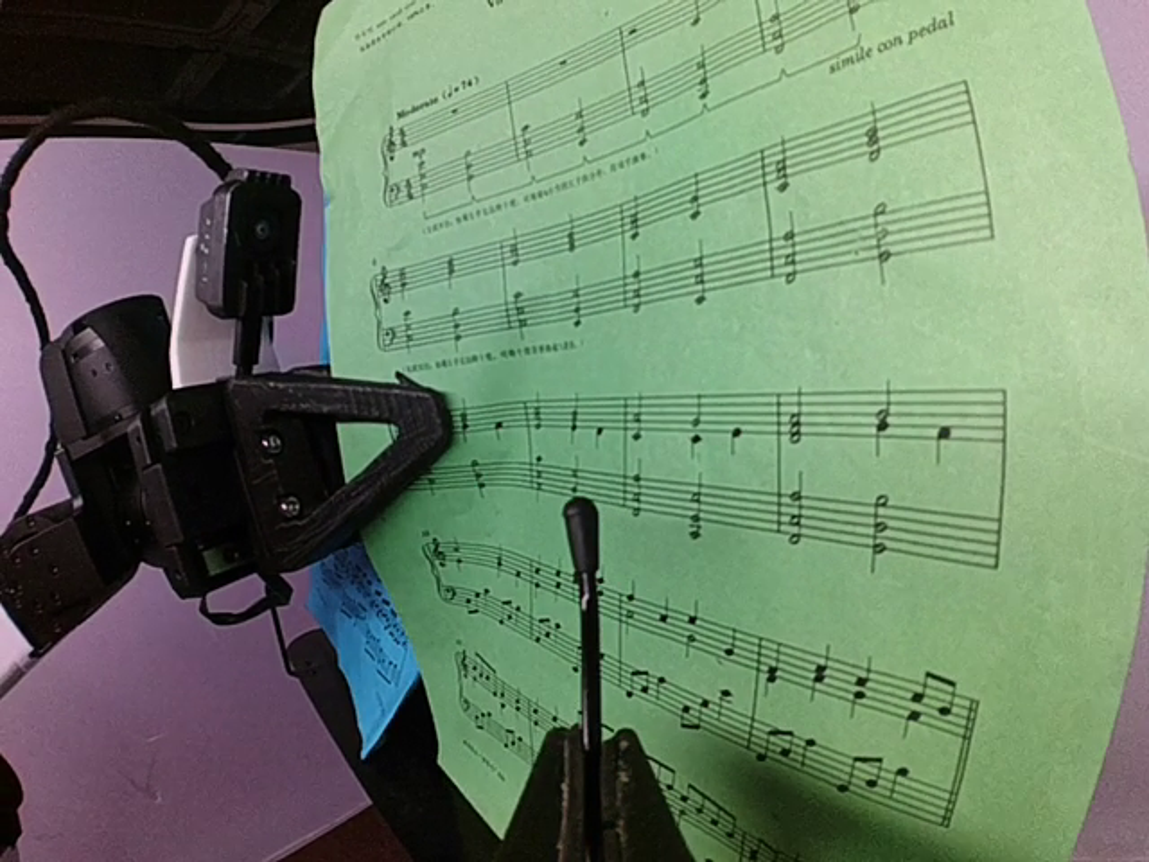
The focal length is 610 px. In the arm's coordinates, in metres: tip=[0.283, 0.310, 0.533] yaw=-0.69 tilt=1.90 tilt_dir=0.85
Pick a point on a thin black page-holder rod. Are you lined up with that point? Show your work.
Thin black page-holder rod: pixel (580, 512)
Spot straight below the gripper: (593, 753)
Gap right in the picture ≈ 0.003 m
Gap up in the picture ≈ 0.013 m
Picture right, in the arm's axes = (cos(yaw), sin(yaw)) = (cos(-0.69), sin(-0.69)) = (0.771, -0.637)
Picture up, in the arm's axes = (-sin(yaw), cos(yaw)) = (0.637, 0.771)
Move = gap right · picture right + gap up · picture up = 0.003 · (0.771, -0.637) + 0.013 · (0.637, 0.771) = (0.011, 0.008) m
New position = tip + move = (0.283, 0.310) + (0.011, 0.008) = (0.294, 0.318) m
Distance to move = √(0.011² + 0.008²) = 0.014 m
Lined up (within 0.02 m)? 0.014 < 0.02, so yes
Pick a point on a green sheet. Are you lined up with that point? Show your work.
Green sheet: pixel (772, 277)
Spot straight below the gripper: (593, 753)
Gap right in the picture ≈ 0.039 m
Gap up in the picture ≈ 0.010 m
Picture right, in the arm's axes = (cos(yaw), sin(yaw)) = (cos(-0.69), sin(-0.69)) = (0.771, -0.637)
Picture up, in the arm's axes = (-sin(yaw), cos(yaw)) = (0.637, 0.771)
Move = gap right · picture right + gap up · picture up = 0.039 · (0.771, -0.637) + 0.010 · (0.637, 0.771) = (0.036, -0.017) m
New position = tip + move = (0.283, 0.310) + (0.036, -0.017) = (0.319, 0.293) m
Distance to move = √(0.036² + (-0.017)²) = 0.040 m
Lined up (within 0.02 m)? 0.040 ≥ 0.02, so no
